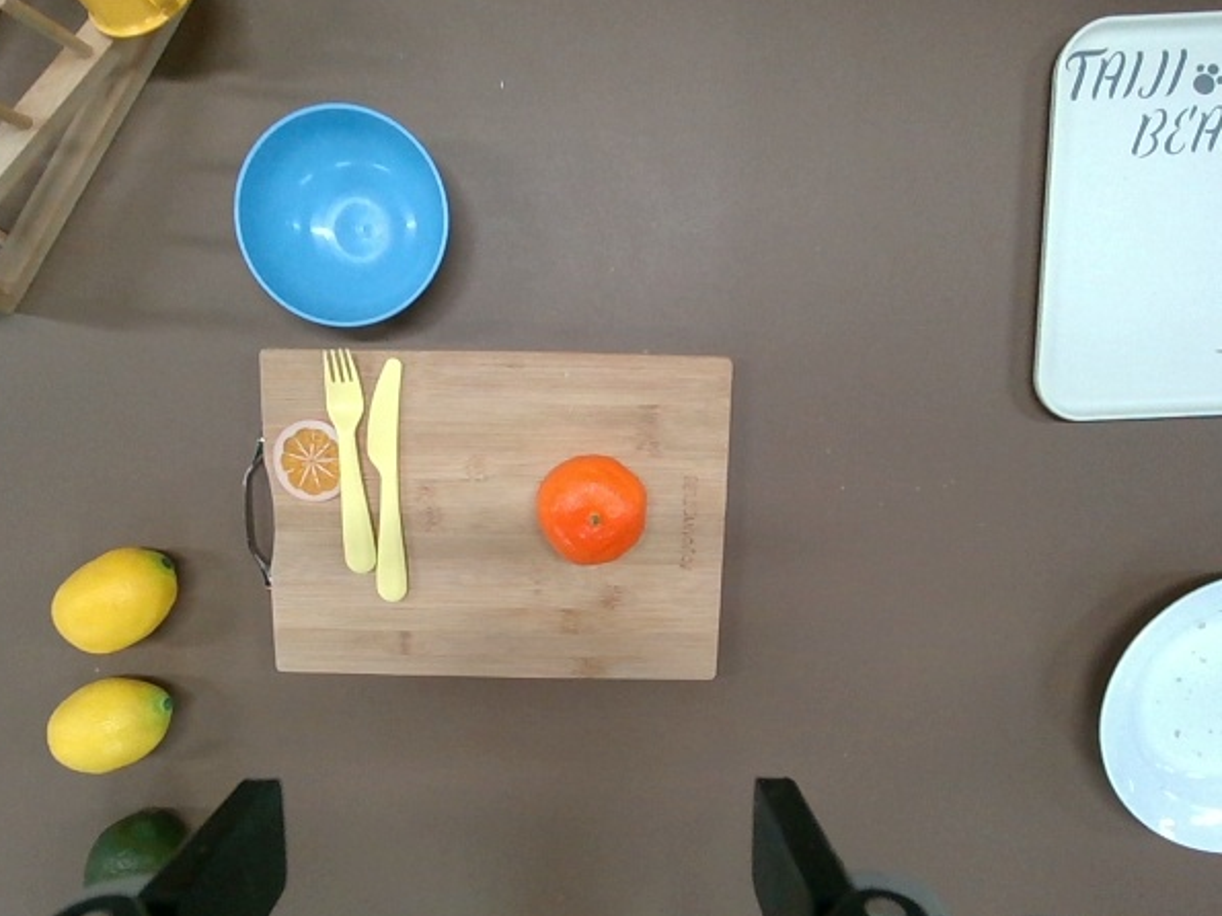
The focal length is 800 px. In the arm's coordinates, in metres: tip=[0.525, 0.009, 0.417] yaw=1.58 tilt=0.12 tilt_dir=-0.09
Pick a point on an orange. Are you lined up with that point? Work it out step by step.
Orange: at (590, 498)
Where the gripper would land: (562, 472)
Offset right in the image ≈ 0.019 m
Offset up in the image ≈ -0.013 m
Image right, in the arm's axes = (cos(yaw), sin(yaw)) = (cos(1.58), sin(1.58)) = (-0.009, 1.000)
Image up, in the arm's axes = (-sin(yaw), cos(yaw)) = (-1.000, -0.009)
Move = offset right * image right + offset up * image up = 0.019 * (-0.009, 1.000) + (-0.013) * (-1.000, -0.009) = (0.013, 0.019) m
Target = tip + move = (0.525, 0.009) + (0.013, 0.019) = (0.538, 0.028) m
Distance to move = sqrt(0.013^2 + 0.019^2) = 0.023 m
Lined up (within 0.02 m)? 0.023 >= 0.02, so no
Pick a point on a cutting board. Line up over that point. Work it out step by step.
Cutting board: at (493, 604)
Where the gripper would land: (562, 472)
Offset right in the image ≈ -0.053 m
Offset up in the image ≈ -0.104 m
Image right, in the arm's axes = (cos(yaw), sin(yaw)) = (cos(1.58), sin(1.58)) = (-0.009, 1.000)
Image up, in the arm's axes = (-sin(yaw), cos(yaw)) = (-1.000, -0.009)
Move = offset right * image right + offset up * image up = -0.053 * (-0.009, 1.000) + (-0.104) * (-1.000, -0.009) = (0.104, -0.052) m
Target = tip + move = (0.525, 0.009) + (0.104, -0.052) = (0.629, -0.043) m
Distance to move = sqrt(0.104^2 + (-0.052)^2) = 0.116 m
Lined up before the move (within 0.02 m)? 0.116 >= 0.02, so no
